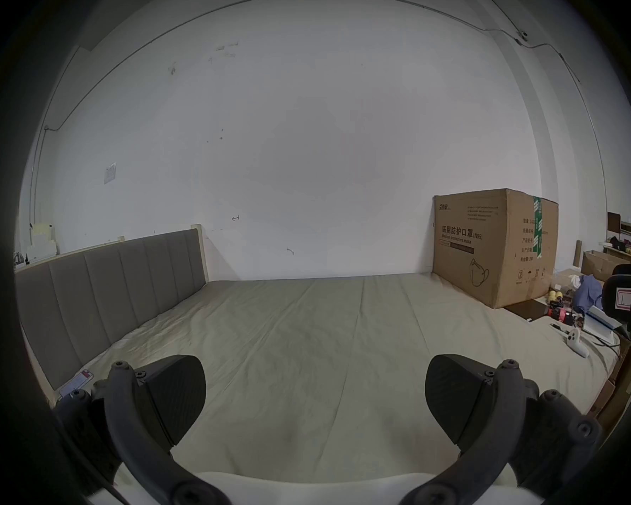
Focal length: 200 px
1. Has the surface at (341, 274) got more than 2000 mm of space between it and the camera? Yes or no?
No.
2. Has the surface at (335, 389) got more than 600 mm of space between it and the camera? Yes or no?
No.
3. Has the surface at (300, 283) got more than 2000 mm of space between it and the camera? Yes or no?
No.
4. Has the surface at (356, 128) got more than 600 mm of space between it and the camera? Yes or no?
Yes.
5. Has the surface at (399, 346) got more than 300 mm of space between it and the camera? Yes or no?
Yes.
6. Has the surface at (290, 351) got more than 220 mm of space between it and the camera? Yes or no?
Yes.
